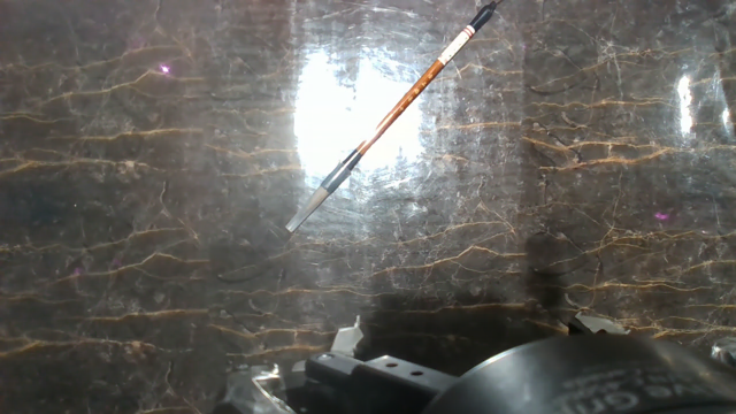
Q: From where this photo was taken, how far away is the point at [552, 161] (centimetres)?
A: 42.4
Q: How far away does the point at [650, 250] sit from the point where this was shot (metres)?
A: 0.425
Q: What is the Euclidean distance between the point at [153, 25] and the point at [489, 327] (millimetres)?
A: 366
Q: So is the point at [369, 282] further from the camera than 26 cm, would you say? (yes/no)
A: yes
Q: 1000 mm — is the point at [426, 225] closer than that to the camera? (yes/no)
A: yes
